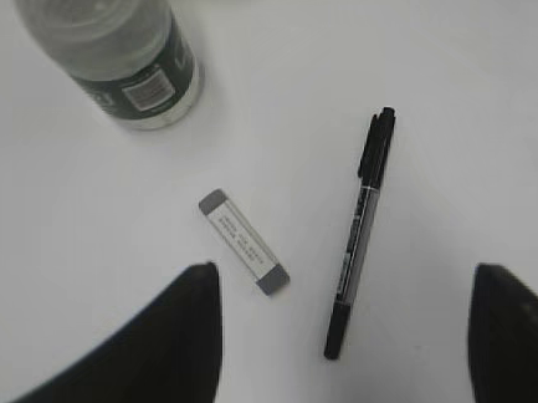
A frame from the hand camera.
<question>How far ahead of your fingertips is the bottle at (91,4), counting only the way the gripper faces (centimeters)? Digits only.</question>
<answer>15.1</answer>
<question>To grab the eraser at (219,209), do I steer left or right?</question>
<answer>left</answer>
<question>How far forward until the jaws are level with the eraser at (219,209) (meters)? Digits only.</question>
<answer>0.199</answer>
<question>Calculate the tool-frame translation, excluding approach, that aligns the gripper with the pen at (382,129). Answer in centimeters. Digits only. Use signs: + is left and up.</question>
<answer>(-2.6, -4.5)</answer>
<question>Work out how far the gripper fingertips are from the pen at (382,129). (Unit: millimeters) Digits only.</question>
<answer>234</answer>
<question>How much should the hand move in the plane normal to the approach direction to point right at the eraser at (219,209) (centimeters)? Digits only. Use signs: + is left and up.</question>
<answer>(+6.5, -8.1)</answer>
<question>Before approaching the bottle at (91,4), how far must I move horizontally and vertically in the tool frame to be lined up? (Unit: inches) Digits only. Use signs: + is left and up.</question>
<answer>(+3.9, +1.4)</answer>
